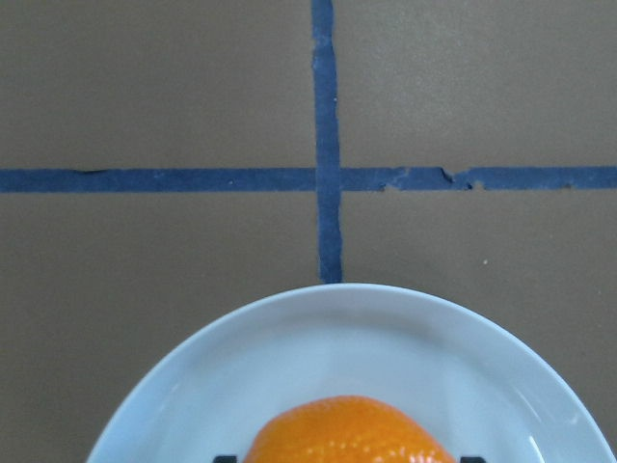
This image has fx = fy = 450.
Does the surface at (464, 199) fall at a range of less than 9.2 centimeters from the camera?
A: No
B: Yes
A

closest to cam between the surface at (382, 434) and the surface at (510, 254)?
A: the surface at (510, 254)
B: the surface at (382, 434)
B

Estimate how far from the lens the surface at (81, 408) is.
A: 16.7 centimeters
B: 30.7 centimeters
A

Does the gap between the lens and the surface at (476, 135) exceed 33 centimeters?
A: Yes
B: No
B

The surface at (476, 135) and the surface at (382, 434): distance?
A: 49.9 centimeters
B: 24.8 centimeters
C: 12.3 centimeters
C

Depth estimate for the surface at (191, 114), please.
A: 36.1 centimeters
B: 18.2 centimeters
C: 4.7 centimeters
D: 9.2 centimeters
B

